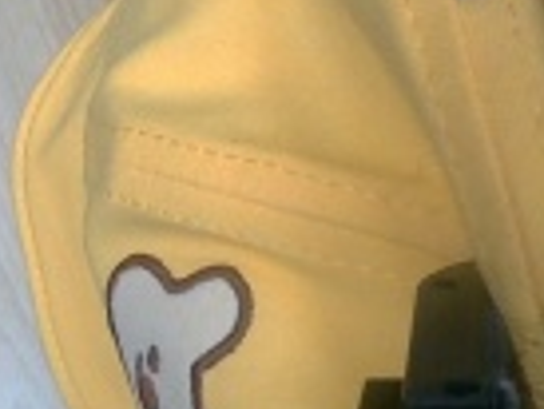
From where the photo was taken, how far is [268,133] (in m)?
0.127

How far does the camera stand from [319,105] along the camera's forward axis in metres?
0.123

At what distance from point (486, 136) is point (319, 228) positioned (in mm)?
37

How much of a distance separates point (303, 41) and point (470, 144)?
0.039 m

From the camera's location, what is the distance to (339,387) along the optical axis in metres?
0.119

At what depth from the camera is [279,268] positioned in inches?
4.89

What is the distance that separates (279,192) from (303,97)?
0.014 meters

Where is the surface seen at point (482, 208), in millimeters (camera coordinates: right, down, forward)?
(23, 0, 92)

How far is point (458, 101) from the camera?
0.092 m

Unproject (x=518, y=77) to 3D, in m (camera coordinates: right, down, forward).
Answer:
(0.026, -0.014, 0.090)

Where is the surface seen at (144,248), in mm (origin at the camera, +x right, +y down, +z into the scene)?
(-18, 7, 138)

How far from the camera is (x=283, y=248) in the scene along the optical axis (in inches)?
4.88

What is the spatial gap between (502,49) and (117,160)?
6.9cm

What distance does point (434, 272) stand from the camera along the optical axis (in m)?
0.114

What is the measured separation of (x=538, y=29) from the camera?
90mm

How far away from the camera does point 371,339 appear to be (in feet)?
0.395
